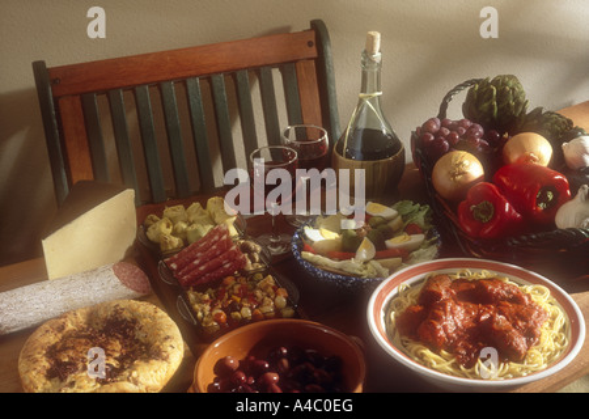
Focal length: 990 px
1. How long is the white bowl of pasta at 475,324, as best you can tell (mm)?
288
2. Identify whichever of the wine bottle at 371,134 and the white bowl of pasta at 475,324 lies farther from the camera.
wine bottle
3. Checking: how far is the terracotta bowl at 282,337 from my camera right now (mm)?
1313
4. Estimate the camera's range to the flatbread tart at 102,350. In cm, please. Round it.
132
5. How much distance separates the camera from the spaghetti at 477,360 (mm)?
1278
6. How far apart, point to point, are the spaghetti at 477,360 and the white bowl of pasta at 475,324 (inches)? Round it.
2
